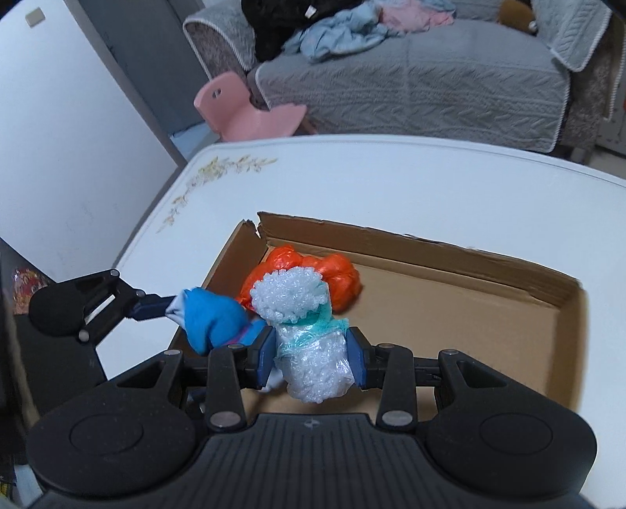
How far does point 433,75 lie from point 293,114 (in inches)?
14.43

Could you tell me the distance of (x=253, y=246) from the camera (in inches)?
9.29

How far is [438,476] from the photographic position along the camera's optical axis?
4.0 cm

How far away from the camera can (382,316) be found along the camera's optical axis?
199 mm

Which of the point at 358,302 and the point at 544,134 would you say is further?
the point at 544,134

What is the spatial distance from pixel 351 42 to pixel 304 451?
0.74 meters

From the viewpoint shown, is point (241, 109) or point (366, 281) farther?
point (241, 109)

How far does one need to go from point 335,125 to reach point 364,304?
66.4 cm

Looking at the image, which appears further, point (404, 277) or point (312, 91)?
point (312, 91)

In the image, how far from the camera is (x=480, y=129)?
0.59 metres

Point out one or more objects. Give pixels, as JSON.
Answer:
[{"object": "shallow cardboard box", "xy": [489, 313]}, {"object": "white table", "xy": [391, 181]}]

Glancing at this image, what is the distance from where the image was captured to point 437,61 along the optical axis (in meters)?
0.48

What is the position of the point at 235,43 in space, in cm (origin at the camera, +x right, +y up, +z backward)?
(-22.8, 60.2, -51.3)

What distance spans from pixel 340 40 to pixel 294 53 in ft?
0.49

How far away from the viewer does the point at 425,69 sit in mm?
504

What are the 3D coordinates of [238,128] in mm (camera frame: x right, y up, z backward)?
(-220, 381, -629)

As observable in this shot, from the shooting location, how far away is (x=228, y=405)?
6.2 centimetres

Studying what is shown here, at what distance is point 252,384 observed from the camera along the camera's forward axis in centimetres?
9.4
